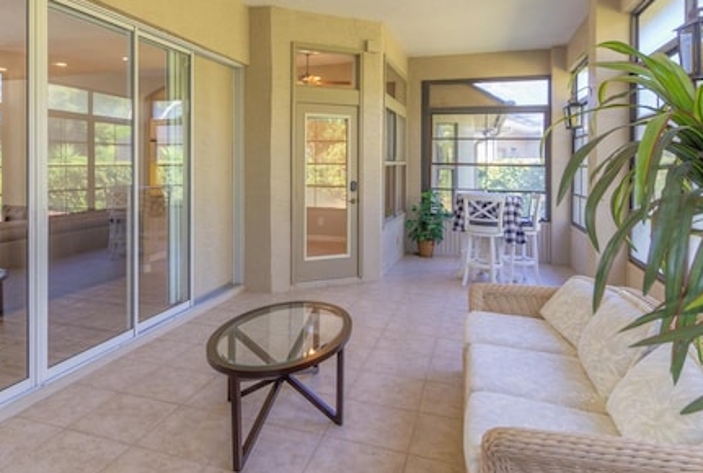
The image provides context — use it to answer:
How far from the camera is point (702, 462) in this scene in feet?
4.66

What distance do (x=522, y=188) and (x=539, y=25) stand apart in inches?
92.0

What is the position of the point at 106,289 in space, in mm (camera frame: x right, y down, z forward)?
(-1990, 429, 3676)

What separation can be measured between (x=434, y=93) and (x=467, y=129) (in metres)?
0.73

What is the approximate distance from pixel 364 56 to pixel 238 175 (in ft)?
6.46

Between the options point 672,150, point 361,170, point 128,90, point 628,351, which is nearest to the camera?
point 672,150

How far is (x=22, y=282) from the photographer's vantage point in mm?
2723

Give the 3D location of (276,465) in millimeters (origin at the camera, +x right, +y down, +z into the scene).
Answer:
(-346, 1013, 2164)

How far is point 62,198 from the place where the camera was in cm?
302

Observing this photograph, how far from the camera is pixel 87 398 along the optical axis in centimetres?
260

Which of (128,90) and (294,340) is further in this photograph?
(128,90)

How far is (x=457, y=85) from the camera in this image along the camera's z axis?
729 centimetres

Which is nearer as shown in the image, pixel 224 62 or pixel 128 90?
pixel 128 90

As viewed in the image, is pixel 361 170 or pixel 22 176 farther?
pixel 361 170

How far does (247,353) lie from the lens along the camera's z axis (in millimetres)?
2300

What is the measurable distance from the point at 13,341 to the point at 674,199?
3430 millimetres

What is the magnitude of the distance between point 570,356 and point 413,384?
3.00 feet

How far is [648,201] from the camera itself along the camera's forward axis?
1072 millimetres

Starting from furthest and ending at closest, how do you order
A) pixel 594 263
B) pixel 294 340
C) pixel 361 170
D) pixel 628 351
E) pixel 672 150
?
pixel 361 170, pixel 594 263, pixel 294 340, pixel 628 351, pixel 672 150

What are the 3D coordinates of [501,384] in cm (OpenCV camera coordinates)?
(62, 62, 219)

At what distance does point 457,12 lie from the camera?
16.8 ft

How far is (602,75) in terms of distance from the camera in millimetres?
4066

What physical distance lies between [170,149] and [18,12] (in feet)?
5.16
